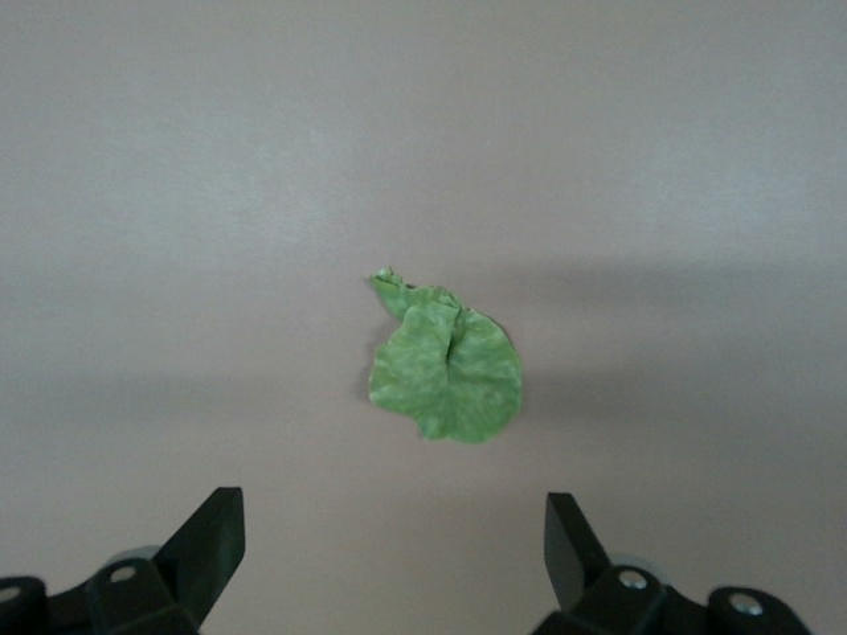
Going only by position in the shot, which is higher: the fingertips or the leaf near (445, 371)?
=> the leaf near (445, 371)
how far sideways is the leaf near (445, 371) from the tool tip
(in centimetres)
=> 2.3 centimetres right
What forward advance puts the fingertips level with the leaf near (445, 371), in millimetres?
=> 208 millimetres
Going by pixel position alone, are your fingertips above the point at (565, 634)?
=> yes
